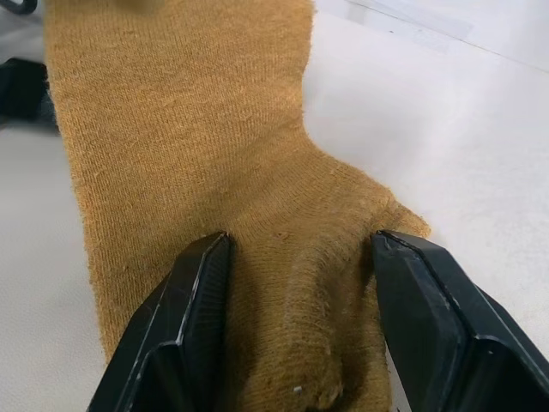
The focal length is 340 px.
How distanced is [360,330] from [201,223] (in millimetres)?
54

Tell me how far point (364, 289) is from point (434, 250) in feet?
0.080

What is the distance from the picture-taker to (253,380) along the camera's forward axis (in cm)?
7.1

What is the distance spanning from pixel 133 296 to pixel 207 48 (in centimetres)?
8.6

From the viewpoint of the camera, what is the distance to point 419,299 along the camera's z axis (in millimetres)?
67

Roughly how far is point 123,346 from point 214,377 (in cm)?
2.1

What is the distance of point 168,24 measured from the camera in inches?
4.60

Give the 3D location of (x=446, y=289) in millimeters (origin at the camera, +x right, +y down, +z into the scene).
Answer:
(34, 16, 64)

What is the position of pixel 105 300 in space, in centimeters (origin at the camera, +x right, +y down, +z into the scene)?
(-4.3, 2.5, 8.7)

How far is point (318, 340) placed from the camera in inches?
2.87

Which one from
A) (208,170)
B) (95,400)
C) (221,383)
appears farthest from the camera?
(208,170)

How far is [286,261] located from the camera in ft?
0.290

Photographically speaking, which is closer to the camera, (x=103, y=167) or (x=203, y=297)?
(x=203, y=297)

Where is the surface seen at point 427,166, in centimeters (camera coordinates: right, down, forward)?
(6.1, -1.5, 12.9)

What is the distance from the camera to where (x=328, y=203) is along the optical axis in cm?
10.0

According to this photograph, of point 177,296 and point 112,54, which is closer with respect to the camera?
point 177,296

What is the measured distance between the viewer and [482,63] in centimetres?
18.2

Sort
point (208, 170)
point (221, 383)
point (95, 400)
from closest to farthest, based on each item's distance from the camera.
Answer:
point (95, 400) < point (221, 383) < point (208, 170)

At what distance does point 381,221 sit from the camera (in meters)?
0.097

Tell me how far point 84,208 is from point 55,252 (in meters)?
0.014

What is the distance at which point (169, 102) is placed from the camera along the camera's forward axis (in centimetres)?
11.1

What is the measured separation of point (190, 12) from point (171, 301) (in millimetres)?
102

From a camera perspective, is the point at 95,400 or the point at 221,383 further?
the point at 221,383
